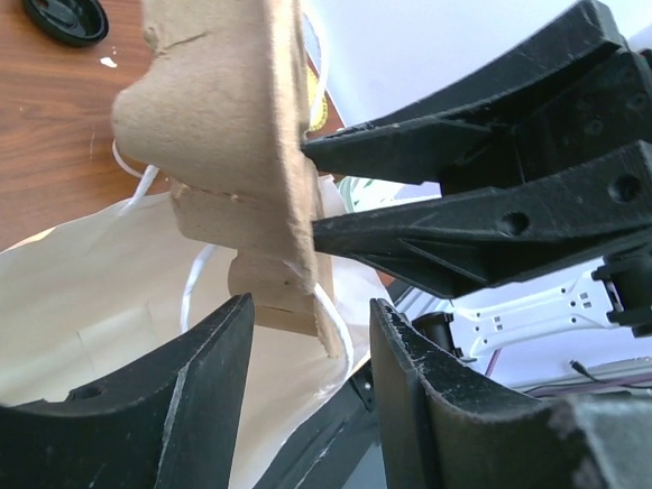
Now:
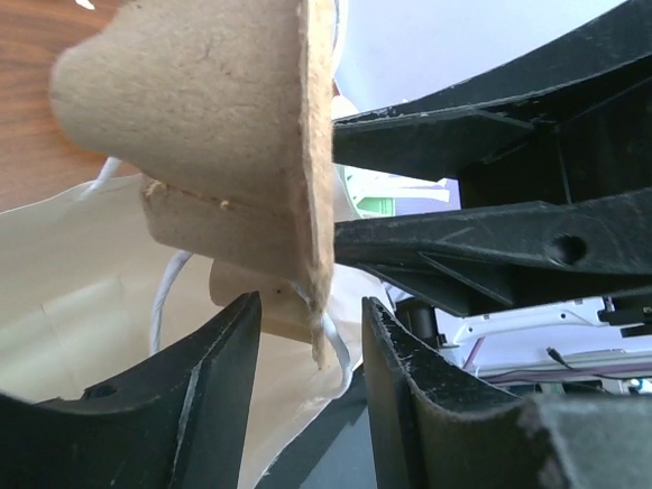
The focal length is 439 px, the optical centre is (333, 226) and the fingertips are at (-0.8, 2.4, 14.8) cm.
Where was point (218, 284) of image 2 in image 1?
[235, 283]
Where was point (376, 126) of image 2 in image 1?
[357, 138]
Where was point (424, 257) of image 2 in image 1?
[404, 243]
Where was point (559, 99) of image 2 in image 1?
[506, 105]
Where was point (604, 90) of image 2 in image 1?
[541, 95]
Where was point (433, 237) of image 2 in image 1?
[407, 222]
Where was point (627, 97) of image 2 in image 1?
[562, 99]
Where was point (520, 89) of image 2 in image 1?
[471, 99]
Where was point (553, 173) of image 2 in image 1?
[513, 167]
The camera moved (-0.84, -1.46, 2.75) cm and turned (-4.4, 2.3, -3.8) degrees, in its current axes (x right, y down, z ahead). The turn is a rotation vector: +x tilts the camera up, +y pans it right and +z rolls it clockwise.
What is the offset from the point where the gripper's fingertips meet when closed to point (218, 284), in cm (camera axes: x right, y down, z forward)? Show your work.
Match in image 1: (235, 283)
Lens distortion: small
Without the rotation = (235, 283) rotated by (4.4, -2.3, 3.8) degrees = (215, 242)
Disparity in y = 242 - 284 = -42 px
Pixels from centre = 242 - 226 = 16 px
Depth = (focal length · move down - pixels from centre · move ahead) / disparity = (439 · (-1.46) - 16 · 2.75) / (-42) = (-640.94 - 44) / (-42) = -684.94 / (-42) = 16.3 cm
Right of the camera = (x - centre x) · depth / focal length = (218 - 333) · 16.3 / 439 = -4.3 cm
Down from the camera = (y - centre y) · depth / focal length = (284 - 226) · 16.3 / 439 = 2.2 cm
Offset = (right, down, depth) - fingertips = (-4.3, 2.2, 16.3) - (-0.8, 2.4, 14.8) = (-3.5, -0.2, 1.5) cm
Between the fingers? maybe
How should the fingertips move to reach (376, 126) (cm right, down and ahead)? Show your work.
Match in image 1: (357, 138)
Lens distortion: small
Without the rotation = (357, 138) rotated by (4.4, -2.3, 3.8) degrees = (347, 104)
Disparity in x = 347 - 376 = -29 px
Pixels from centre = 347 - 333 = 14 px
Depth = (focal length · move right - pixels from centre · move ahead) / disparity = (439 · (-0.84) - 14 · 2.75) / (-29) = (-368.76 - 38.5) / (-29) = -407.26 / (-29) = 14.0 cm
Right of the camera = (x - centre x) · depth / focal length = (376 - 333) · 14.0 / 439 = 1.4 cm
Down from the camera = (y - centre y) · depth / focal length = (126 - 226) · 14.0 / 439 = -3.2 cm
Offset = (right, down, depth) - fingertips = (1.4, -3.2, 14.0) - (-0.8, 2.4, 14.8) = (2.2, -5.6, -0.8) cm
Between the fingers? no
